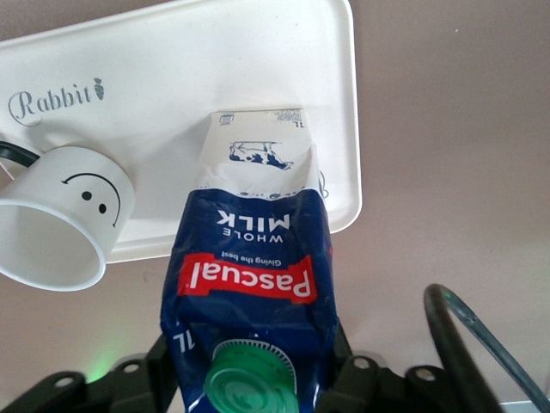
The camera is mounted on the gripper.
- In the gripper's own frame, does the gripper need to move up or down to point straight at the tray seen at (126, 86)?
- Up
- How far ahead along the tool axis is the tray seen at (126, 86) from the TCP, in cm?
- 10.4 centimetres
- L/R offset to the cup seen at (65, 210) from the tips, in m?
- Left: 0.137 metres
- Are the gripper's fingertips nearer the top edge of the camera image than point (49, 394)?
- Yes
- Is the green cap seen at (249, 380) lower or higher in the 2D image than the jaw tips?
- Lower
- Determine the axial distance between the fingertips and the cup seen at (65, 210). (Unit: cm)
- 7.5 centimetres
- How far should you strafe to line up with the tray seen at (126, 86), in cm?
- Left: 10.2 centimetres
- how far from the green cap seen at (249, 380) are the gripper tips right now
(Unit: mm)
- 45 millimetres
